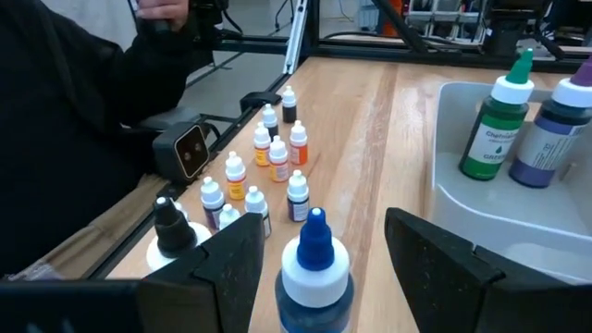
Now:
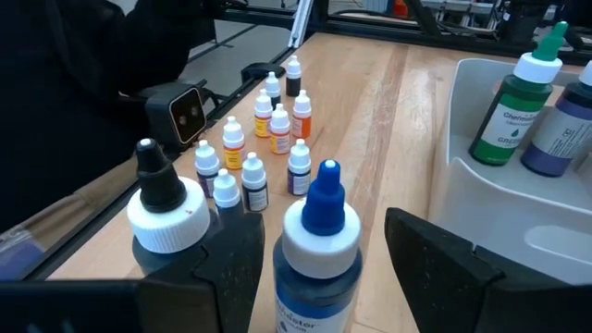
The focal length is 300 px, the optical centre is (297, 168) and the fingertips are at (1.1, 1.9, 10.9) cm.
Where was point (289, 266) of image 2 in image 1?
[289, 298]
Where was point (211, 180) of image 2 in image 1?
[217, 213]
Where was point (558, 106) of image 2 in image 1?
[536, 122]
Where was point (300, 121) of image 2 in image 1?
[297, 149]
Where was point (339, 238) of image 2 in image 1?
[331, 272]
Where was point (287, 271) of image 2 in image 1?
[287, 302]
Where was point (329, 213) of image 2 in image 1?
[319, 252]
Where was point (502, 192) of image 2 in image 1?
[482, 217]
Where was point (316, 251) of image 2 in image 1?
[311, 284]
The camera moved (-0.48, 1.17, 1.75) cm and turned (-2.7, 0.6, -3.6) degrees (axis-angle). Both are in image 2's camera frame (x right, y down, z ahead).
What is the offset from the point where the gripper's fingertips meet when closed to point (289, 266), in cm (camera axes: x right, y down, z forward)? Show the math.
Same point in image 1: (289, 298)
Lens distortion: small
With the camera's turn undone = (289, 298) rotated by (2.7, -0.6, 3.6) degrees = (278, 281)
Shift in y = 281 - 266 = 15 px
Pixels from centre = 281 - 168 = 113 px
Depth = (focal length × move down - pixels from centre × move ahead) / shift = (300 × 1.17 - 113 × 1.75) / 15 = (351 - 197.75) / 15 = 153.25 / 15 = 10.2 cm
Right of the camera = (x - centre x) × depth / focal length = (289 - 297) × 10.2 / 300 = -0.3 cm
Down from the camera = (y - centre y) × depth / focal length = (266 - 168) × 10.2 / 300 = 3.3 cm
Offset = (right, down, depth) - fingertips = (-0.3, 3.3, 10.2) - (1.1, 1.9, 10.9) = (-1.4, 1.4, -0.7) cm
If I closed now, would that point be between the fingertips? maybe
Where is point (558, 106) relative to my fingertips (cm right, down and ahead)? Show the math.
Same point in image 1: (536, 122)
Lens distortion: small
With the camera's turn undone = (536, 122) rotated by (2.7, -0.6, 3.6) degrees = (535, 123)
Shift in x = 535 - 558 = -23 px
Pixels from centre = 535 - 297 = 238 px
Depth = (focal length × move right - pixels from centre × move ahead) / shift = (300 × (-0.48) - 238 × 1.75) / (-23) = (-144 - 416.5) / (-23) = -560.5 / (-23) = 24.4 cm
Right of the camera ≈ 21.5 cm
Down from the camera ≈ -5.0 cm
Offset = (right, down, depth) - fingertips = (21.5, -5.0, 24.4) - (1.1, 1.9, 10.9) = (20.4, -6.9, 13.5) cm
If I closed now, would that point be between the fingertips? no
